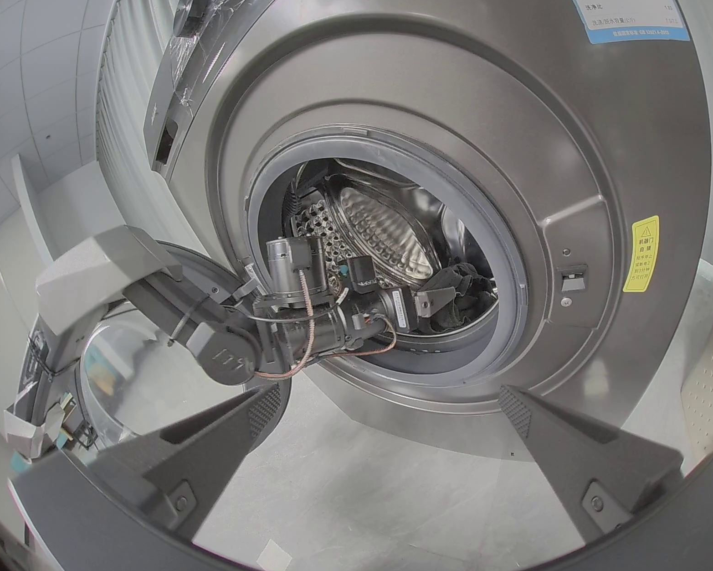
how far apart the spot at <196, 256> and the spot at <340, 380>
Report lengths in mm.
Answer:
322 millimeters.
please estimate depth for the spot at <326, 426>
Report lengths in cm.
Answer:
68.0 centimeters.
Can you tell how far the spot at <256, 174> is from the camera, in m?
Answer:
0.212 meters.
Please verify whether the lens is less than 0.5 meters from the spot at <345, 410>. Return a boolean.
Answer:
False
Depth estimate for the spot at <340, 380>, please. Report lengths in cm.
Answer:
43.5 centimeters.
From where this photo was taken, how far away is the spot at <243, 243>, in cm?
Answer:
32.3 centimeters.
